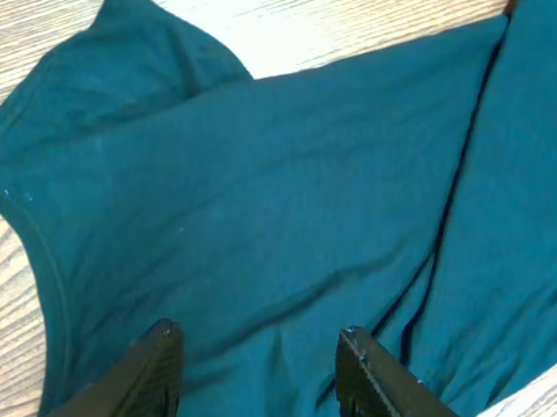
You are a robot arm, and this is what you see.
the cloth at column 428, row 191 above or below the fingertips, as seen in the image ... above
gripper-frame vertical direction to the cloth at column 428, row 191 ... down
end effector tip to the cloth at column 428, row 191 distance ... 30.2 centimeters
